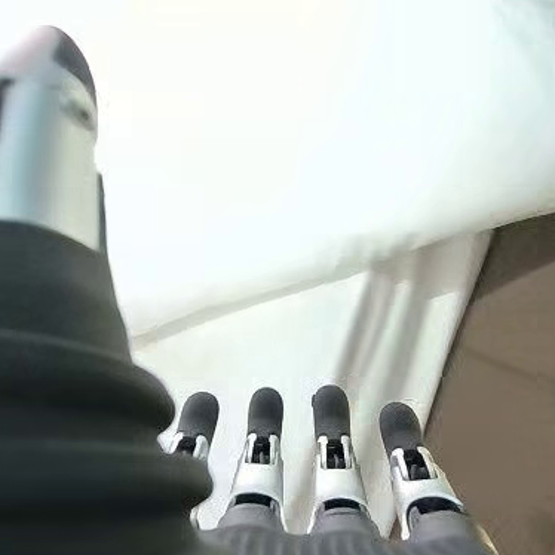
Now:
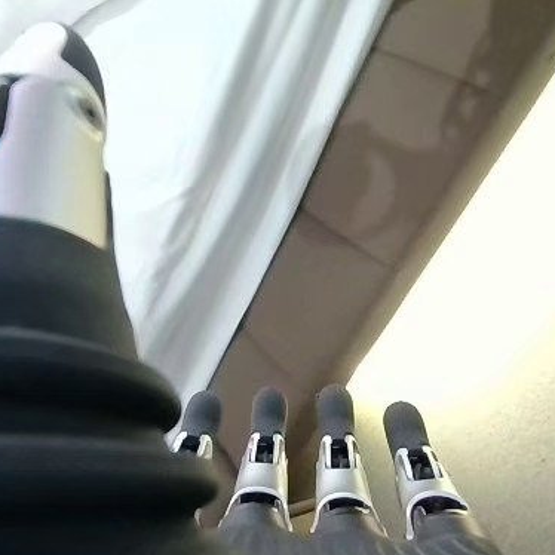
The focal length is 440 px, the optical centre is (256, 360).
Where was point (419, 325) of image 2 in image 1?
out of view
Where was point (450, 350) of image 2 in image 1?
out of view
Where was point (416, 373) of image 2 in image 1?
out of view
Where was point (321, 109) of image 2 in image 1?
[411, 398]
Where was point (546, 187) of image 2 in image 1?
out of view
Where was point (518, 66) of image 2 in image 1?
out of view
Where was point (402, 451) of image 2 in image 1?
on the gripper
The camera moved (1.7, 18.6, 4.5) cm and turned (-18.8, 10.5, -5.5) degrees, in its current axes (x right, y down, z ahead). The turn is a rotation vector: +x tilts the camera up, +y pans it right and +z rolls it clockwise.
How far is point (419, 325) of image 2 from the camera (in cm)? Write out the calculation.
Match in image 1: out of view, so can't triangulate
Estimated depth ≈ 68.4 cm
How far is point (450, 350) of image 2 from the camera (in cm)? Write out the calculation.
Match in image 1: out of view, so can't triangulate
Estimated depth ≈ 65.2 cm
